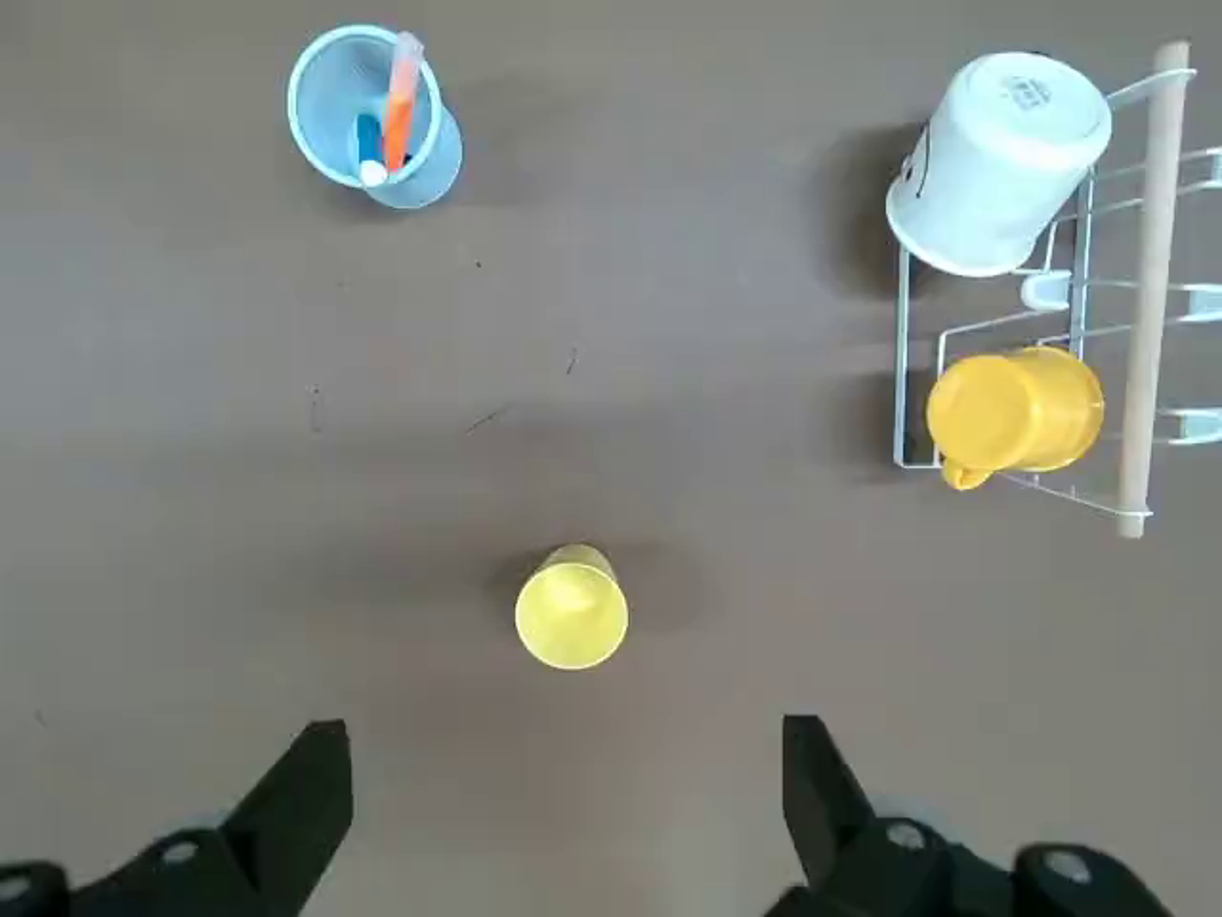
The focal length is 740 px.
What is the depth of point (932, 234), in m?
0.433
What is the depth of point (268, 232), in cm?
53.9
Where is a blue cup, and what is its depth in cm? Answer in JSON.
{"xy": [340, 75], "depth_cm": 45.9}
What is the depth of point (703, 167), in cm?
53.1
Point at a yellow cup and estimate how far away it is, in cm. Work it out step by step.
Location: (1024, 409)
Opposite edges: (931, 431), (1102, 393)
Apparent size = √((1102 - 931)² + (431 - 393)²) = 175 px
Physical size ≈ 9.6 cm
Depth = focal length · physical size / apparent size = 740 · 9.6 / 175 = 40.6 cm
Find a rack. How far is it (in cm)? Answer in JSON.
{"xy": [1051, 287], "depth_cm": 39.1}
